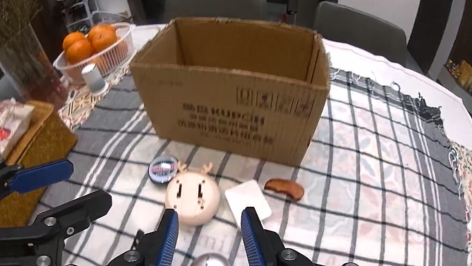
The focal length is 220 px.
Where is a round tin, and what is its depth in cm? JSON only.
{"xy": [163, 169], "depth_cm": 30.5}
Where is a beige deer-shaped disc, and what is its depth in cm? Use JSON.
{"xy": [192, 199], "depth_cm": 25.8}
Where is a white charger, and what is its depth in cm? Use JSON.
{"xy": [248, 199], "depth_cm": 26.3}
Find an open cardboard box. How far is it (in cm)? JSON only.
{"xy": [234, 112], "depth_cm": 24.6}
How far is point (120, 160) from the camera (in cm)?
34.5
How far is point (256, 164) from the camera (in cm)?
31.4
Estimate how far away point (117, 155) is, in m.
0.352
